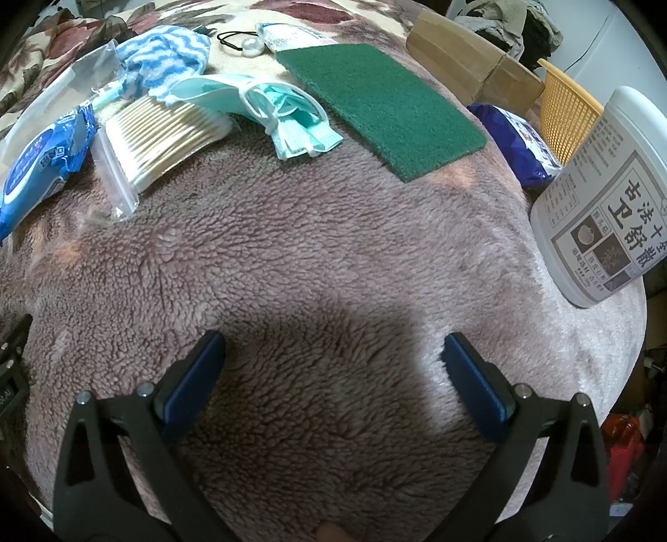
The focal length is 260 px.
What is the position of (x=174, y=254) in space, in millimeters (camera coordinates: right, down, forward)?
(-69, -5, 99)

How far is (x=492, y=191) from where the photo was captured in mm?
135

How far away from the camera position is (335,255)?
0.107m

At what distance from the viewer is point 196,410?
0.226 ft

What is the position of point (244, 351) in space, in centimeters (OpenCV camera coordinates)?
(-3.2, 3.3, 9.1)

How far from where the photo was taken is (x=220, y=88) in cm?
9.5

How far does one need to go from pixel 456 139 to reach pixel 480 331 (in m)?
0.121

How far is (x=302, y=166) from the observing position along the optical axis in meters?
0.125

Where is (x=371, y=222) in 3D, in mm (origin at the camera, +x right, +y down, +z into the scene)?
(19, -20, 115)

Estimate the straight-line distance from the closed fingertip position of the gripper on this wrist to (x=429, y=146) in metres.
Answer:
0.122

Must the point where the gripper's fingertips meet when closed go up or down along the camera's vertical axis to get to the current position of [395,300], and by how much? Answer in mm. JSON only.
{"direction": "up", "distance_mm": 22}

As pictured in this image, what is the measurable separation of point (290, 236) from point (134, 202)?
9.6 cm

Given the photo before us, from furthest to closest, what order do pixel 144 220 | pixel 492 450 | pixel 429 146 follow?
pixel 429 146, pixel 144 220, pixel 492 450

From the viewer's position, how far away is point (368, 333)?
9.8 centimetres

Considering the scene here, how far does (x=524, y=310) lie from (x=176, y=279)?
0.173m

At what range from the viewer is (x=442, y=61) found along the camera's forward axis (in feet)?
0.659

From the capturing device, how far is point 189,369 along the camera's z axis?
0.071m

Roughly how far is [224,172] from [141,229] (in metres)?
0.054

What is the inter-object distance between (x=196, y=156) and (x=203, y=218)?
4.9 centimetres

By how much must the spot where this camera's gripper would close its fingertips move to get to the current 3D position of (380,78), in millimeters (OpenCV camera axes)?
(36, -174, 20)

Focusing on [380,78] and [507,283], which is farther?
[380,78]

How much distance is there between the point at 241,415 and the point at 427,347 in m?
0.079

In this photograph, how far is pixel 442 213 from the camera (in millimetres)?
121

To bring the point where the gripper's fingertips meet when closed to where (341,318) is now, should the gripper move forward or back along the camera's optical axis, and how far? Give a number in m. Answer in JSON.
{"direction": "back", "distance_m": 0.031}

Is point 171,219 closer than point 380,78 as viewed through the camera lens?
Yes

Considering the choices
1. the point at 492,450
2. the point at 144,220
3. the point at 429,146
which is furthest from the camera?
the point at 429,146

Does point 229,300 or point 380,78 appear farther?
point 380,78
